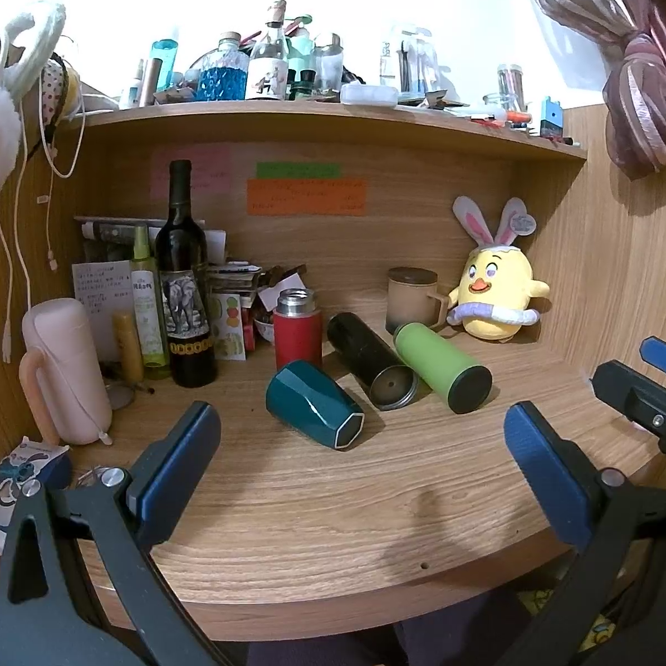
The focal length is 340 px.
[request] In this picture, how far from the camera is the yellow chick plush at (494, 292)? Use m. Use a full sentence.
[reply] From the viewpoint of this photo, the yellow chick plush at (494, 292) is 0.561 m away.
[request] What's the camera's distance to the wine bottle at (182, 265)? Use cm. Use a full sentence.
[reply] The depth of the wine bottle at (182, 265) is 36.9 cm.
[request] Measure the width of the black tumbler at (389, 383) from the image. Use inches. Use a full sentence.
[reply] Width-wise, the black tumbler at (389, 383) comes in at 2.2 in.
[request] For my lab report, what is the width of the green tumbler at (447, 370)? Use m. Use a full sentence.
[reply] The physical width of the green tumbler at (447, 370) comes out to 0.059 m.
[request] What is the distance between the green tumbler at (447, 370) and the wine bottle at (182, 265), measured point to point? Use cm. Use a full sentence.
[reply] The distance from the green tumbler at (447, 370) to the wine bottle at (182, 265) is 34.4 cm.
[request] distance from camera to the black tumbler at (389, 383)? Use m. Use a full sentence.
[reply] The distance between the lens and the black tumbler at (389, 383) is 0.403 m.
